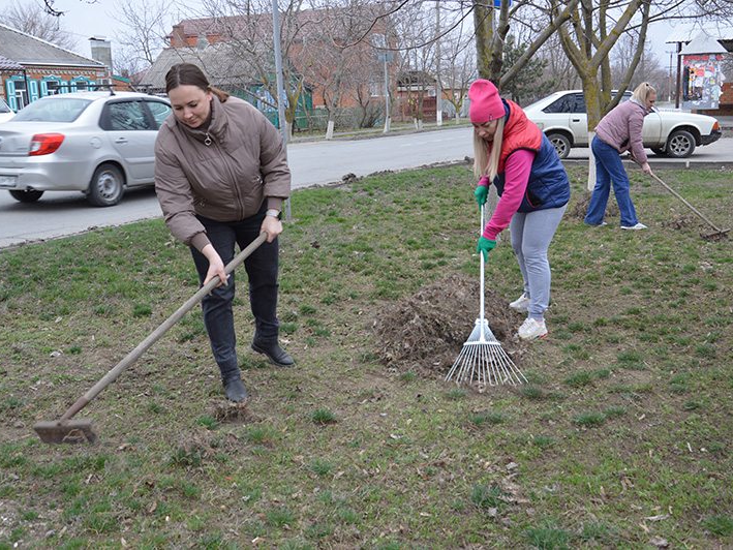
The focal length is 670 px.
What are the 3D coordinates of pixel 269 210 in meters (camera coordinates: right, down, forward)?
(-0.56, -0.37, 3.86)

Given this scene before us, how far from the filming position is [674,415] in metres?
3.68

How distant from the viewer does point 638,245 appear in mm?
7283

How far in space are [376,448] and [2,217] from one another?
7909 millimetres

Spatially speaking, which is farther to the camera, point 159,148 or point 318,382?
point 318,382

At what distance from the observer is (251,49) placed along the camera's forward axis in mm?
27130

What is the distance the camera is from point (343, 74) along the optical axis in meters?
34.0

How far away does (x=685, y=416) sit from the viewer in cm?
365

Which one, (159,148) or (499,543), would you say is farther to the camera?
(159,148)

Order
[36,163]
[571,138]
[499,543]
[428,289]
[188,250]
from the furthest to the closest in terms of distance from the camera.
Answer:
[571,138] > [36,163] > [188,250] > [428,289] > [499,543]

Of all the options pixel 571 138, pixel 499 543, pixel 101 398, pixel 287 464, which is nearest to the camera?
pixel 499 543

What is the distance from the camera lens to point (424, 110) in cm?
5357

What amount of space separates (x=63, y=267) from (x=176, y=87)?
3.83 meters

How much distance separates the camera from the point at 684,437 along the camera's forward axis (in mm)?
3420

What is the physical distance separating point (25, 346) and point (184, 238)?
210 cm

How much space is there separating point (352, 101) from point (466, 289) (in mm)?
42374

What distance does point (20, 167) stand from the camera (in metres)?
9.46

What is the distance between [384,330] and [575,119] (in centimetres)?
1217

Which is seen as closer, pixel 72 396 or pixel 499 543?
pixel 499 543

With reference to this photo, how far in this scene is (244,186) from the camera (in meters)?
3.73

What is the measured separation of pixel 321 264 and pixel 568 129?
10.5 meters

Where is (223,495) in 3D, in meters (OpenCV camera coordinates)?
(-0.66, 1.02, 3.08)

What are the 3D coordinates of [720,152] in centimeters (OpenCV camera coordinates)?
(864, -299, 1601)
